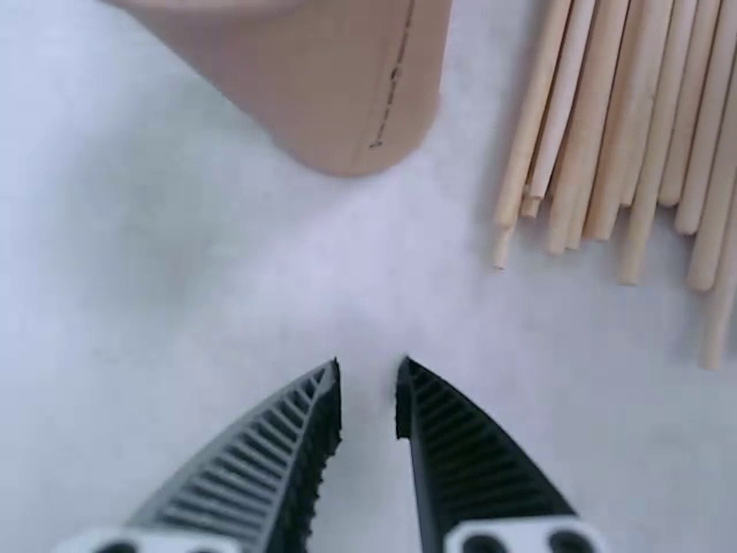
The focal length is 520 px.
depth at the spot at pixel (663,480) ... 0.13m
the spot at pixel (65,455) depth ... 0.16m
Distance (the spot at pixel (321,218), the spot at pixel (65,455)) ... 0.11m
